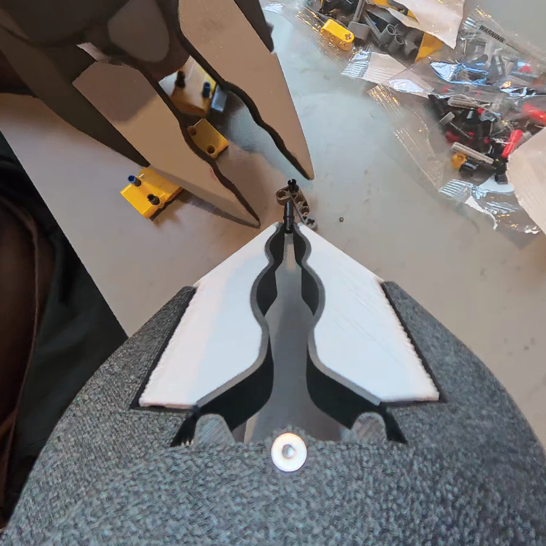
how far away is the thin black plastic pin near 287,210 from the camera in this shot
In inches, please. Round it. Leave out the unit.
7
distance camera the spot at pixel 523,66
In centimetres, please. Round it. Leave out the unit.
16
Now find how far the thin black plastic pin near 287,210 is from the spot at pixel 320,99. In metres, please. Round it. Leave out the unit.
0.09
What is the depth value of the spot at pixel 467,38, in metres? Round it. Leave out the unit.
0.17
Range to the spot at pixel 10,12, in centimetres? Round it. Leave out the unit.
11
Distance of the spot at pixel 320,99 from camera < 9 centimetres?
nope
